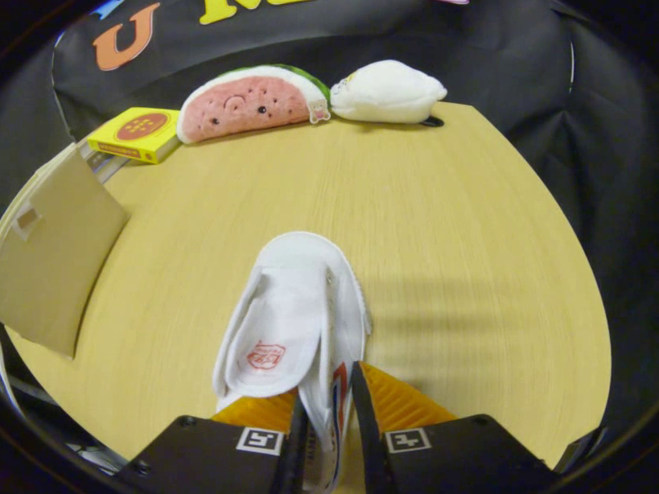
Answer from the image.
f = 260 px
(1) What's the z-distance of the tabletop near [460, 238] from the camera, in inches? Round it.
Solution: 9
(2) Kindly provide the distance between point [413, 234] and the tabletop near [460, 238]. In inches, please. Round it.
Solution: 2
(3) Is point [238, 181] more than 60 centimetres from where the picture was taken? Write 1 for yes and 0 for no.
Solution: 0
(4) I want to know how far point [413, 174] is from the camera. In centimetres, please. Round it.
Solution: 31
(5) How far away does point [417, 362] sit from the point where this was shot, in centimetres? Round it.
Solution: 16
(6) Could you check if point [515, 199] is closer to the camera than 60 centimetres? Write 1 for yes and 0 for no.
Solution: 1
